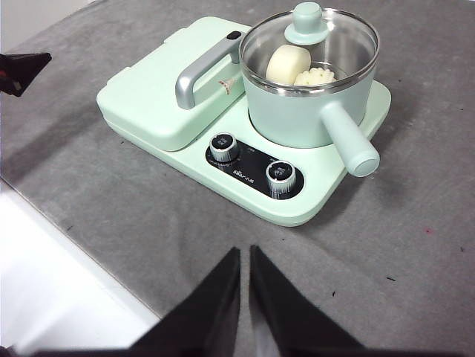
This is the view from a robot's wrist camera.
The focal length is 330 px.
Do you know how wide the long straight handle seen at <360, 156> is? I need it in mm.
Maybe 27 mm.
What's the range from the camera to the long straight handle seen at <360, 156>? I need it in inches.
Maybe 12.2 in.
